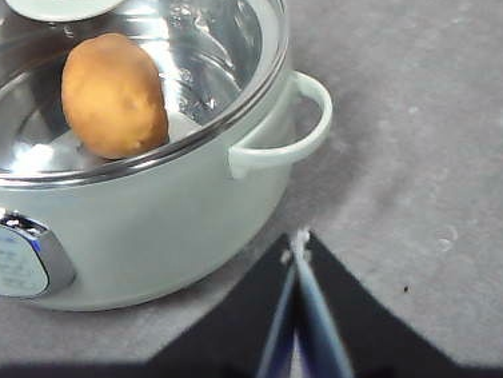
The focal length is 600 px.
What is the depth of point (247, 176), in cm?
33.6
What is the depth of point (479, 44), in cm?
56.5
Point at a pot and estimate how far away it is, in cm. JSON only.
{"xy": [10, 210], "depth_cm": 28.4}
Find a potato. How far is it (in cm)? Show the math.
Position in the image: (114, 106)
Endpoints: (63, 106), (160, 86)
Size in the image = √((160 - 63)² + (106 - 86)²) = 99 px
True size ≈ 5.9 cm
Depth = focal length × true size / size in the image = 600 × 5.9 / 99 = 35.8 cm
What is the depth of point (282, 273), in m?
0.107
